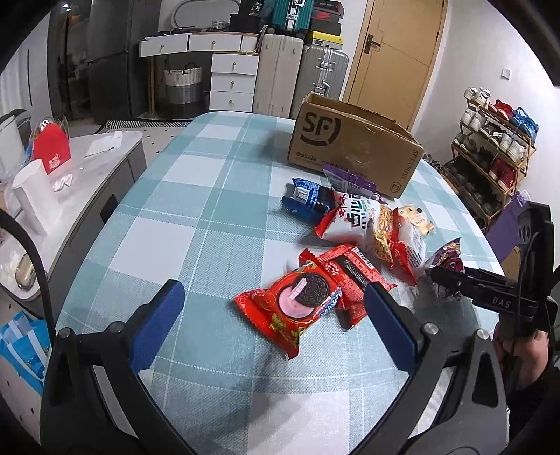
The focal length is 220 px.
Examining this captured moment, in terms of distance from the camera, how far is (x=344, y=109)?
0.45 metres

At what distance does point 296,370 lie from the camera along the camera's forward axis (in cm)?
15.2

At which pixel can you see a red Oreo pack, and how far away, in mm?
(298, 305), 172 mm

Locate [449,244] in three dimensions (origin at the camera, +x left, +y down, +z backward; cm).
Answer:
(-22.6, 3.2, -21.4)

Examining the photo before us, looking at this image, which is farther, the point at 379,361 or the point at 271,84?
the point at 271,84

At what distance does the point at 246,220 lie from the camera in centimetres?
27.5

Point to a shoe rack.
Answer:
(497, 154)

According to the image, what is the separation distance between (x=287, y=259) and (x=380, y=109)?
2928mm

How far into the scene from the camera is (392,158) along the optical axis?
32.8 cm

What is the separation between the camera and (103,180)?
0.43 meters

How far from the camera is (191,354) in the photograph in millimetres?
146

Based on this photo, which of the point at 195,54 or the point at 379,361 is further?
the point at 195,54

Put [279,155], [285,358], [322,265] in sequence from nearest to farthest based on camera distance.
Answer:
1. [285,358]
2. [322,265]
3. [279,155]

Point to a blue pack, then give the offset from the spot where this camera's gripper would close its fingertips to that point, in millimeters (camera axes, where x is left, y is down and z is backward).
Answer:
(308, 200), offset (-42, -61, -148)

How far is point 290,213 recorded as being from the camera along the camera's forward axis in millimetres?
299

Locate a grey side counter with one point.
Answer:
(88,168)

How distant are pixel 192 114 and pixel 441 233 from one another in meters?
2.24

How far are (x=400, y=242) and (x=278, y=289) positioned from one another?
16.8 cm

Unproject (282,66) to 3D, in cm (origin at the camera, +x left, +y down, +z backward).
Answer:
(-5.3, -135.1, -154.3)

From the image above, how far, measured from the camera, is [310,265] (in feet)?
0.66

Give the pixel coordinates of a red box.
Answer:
[53,154]

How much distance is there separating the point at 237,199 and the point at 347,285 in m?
0.19

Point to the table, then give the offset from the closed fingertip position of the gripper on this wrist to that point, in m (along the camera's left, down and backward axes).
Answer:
(175, 224), offset (0.126, -0.029, -0.117)
